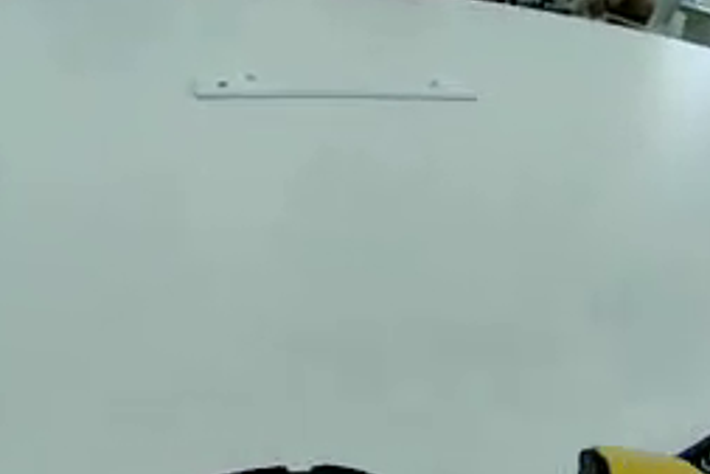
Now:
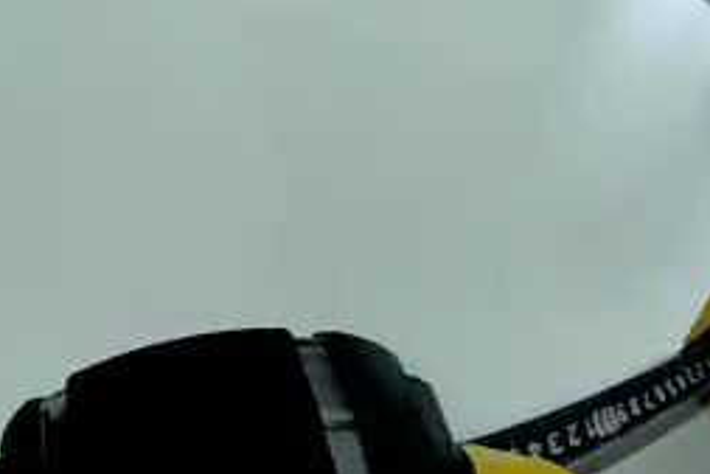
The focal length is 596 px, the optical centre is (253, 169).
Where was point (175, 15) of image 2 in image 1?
[215, 186]
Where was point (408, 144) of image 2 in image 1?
[442, 286]
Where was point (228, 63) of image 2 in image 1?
[268, 229]
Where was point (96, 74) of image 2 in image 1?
[147, 254]
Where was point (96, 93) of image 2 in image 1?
[148, 274]
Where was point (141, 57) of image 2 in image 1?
[187, 233]
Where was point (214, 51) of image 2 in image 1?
[254, 220]
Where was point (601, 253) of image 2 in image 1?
[638, 357]
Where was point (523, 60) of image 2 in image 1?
[553, 174]
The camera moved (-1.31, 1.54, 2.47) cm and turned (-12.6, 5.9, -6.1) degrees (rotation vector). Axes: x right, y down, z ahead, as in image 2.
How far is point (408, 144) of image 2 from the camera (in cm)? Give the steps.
In image 1: (442, 286)
Lens distortion: too large to triangulate
Estimated depth: about 29.7 cm
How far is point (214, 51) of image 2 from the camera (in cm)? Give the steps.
In image 1: (254, 220)
Lens distortion: small
With the camera's turn undone = (254, 220) rotated by (12.6, -5.9, 6.1) degrees = (194, 85)
Parallax in y = 85 - 51 = 34 px
Pixels from centre = 85 - 169 = -84 px
Depth = (focal length * move down - pixels from centre * move ahead) / parallax = (596 * 1.54 - (-84) * 2.47) / 34 = (917.84 - (-207.48)) / 34 = 1125.32 / 34 = 33.1 cm
